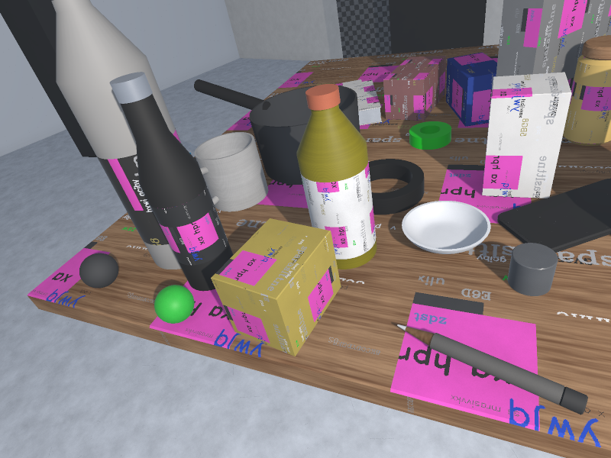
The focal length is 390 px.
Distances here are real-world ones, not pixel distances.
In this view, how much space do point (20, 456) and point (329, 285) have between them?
110.1 centimetres

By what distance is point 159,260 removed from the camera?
1.606 ft

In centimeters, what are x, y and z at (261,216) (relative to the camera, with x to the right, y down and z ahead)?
(-6.2, -1.8, 55.3)

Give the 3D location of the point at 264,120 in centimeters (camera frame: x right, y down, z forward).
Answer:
(-6.9, -18.4, 66.7)

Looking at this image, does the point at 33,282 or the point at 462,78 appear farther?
the point at 33,282

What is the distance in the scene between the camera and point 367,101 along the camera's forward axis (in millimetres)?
756

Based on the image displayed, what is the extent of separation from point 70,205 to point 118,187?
2.009 metres

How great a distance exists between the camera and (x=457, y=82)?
0.669m

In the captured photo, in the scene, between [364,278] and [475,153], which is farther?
[475,153]

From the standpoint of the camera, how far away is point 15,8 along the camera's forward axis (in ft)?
6.968

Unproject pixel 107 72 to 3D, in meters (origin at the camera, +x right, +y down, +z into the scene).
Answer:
(-0.180, -0.143, 0.358)

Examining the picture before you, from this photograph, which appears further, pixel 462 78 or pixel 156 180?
pixel 462 78

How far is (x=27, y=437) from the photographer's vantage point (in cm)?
104.2

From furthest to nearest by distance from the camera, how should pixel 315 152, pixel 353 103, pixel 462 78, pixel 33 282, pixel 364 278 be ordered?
1. pixel 33 282
2. pixel 462 78
3. pixel 353 103
4. pixel 364 278
5. pixel 315 152

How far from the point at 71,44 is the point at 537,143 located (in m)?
0.477

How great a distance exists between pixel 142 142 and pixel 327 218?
0.616 ft

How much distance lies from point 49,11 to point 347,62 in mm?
1995

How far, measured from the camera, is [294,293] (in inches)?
13.13

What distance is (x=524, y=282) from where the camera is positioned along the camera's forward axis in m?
0.356

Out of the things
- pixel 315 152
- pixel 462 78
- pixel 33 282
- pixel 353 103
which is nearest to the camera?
pixel 315 152

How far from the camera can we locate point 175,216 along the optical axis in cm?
38.8

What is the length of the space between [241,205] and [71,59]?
275 mm

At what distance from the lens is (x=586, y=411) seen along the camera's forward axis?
27.5 centimetres
